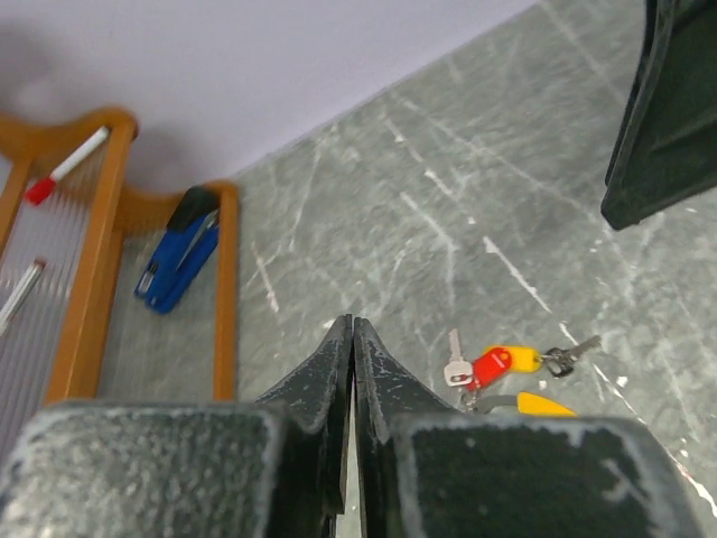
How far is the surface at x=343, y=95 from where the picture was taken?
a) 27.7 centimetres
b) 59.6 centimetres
b) 59.6 centimetres
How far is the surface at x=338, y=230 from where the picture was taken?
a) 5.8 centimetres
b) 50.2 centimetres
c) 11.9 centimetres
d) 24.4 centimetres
b) 50.2 centimetres
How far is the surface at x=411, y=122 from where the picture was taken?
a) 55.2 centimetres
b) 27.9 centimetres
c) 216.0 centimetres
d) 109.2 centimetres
a) 55.2 centimetres
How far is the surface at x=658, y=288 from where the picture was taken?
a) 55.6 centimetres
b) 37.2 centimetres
b) 37.2 centimetres
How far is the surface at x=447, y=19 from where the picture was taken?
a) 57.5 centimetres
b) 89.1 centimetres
a) 57.5 centimetres
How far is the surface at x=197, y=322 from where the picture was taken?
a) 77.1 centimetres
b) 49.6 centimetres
b) 49.6 centimetres
